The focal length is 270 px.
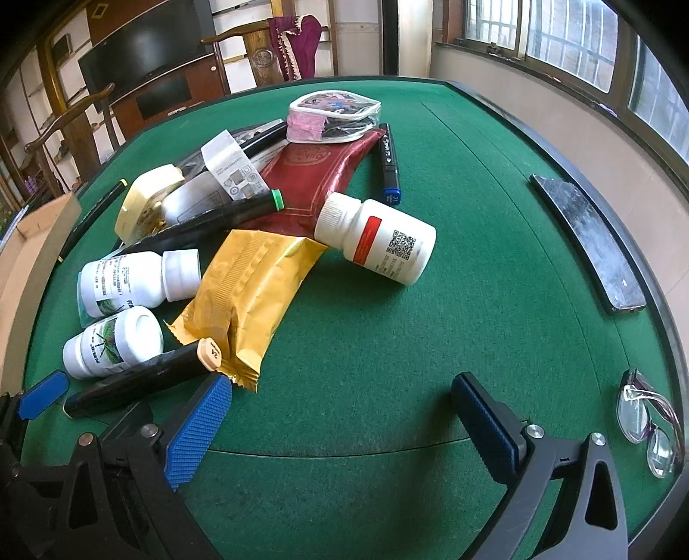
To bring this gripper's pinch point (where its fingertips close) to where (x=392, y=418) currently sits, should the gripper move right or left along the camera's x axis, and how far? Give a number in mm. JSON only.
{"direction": "right", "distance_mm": 22}

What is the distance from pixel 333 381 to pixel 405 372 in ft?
0.11

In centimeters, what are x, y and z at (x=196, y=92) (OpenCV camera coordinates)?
(-111.8, -158.4, 135.8)

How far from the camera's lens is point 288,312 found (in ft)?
0.46

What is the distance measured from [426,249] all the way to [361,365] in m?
0.06

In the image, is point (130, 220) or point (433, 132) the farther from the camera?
point (433, 132)

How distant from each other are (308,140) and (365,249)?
131 mm

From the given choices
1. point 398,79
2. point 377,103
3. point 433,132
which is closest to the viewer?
point 377,103

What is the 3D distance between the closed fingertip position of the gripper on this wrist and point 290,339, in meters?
0.03

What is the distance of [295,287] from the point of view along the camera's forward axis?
0.14 meters

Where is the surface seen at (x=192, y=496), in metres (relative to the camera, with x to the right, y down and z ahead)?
(-0.074, 0.100, 0.087)

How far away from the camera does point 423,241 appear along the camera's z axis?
119 mm

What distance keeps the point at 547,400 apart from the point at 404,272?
10.7cm

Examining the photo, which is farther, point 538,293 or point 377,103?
point 377,103

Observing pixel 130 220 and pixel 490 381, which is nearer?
pixel 490 381

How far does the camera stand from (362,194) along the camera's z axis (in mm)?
193

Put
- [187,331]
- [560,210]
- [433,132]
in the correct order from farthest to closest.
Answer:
[433,132], [560,210], [187,331]

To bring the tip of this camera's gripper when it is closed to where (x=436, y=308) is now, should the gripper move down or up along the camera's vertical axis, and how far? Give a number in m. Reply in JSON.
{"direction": "up", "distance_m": 0.030}

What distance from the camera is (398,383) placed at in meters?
0.12

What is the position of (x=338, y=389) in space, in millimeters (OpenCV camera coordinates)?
(-1, 43, 118)

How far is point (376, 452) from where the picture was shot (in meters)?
0.10

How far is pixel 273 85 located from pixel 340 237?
588 mm

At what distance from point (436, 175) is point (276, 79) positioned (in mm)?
1081

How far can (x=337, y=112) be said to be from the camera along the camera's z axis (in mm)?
173

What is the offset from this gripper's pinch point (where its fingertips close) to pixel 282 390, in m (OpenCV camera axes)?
(-0.029, 0.008, -0.011)

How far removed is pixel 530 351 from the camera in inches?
4.59

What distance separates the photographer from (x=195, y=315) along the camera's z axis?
4.74 inches
